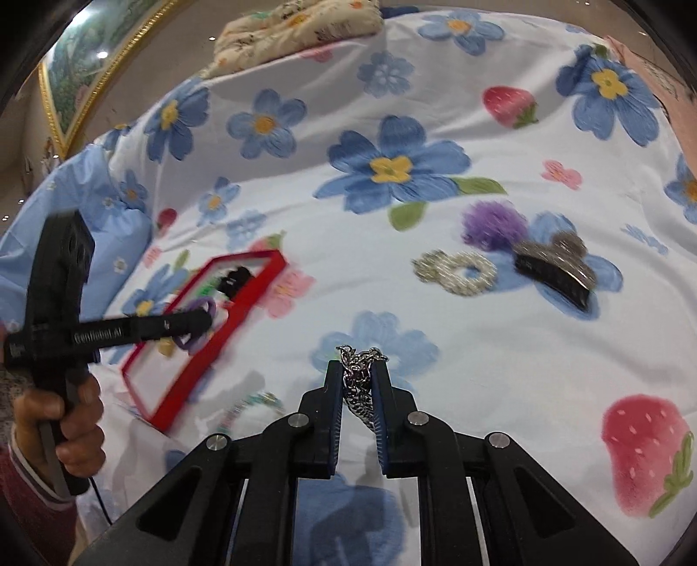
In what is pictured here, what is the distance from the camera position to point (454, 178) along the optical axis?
36.7 cm

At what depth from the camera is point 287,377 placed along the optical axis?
0.224m

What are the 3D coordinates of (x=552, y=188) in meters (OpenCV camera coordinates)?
(0.290, -0.161, 0.289)

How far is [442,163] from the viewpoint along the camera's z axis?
0.392 metres

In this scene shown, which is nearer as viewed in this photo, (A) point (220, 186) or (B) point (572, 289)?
(B) point (572, 289)

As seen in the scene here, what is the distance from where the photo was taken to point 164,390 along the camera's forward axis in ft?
0.867

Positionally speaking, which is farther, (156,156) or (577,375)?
(156,156)

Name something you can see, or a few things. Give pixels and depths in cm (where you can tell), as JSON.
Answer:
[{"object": "purple pom-pom", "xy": [492, 224], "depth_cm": 24.2}, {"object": "small bead bracelet", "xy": [248, 409]}, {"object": "silver chain", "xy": [360, 383]}, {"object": "pearl scrunchie", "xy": [458, 272], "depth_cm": 24.2}, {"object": "tray", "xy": [174, 392], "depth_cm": 22.3}]

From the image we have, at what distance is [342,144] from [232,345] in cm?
40.7

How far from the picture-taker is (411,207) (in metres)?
0.339

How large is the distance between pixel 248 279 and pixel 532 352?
13.25 inches

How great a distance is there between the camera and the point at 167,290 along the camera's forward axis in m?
0.449

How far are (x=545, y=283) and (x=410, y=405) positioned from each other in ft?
0.635

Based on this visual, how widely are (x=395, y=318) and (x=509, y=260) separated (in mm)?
130

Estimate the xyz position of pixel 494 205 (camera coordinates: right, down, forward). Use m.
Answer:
(0.156, -0.104, 0.256)

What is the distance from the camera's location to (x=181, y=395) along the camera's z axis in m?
0.229

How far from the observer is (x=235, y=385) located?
0.767 feet
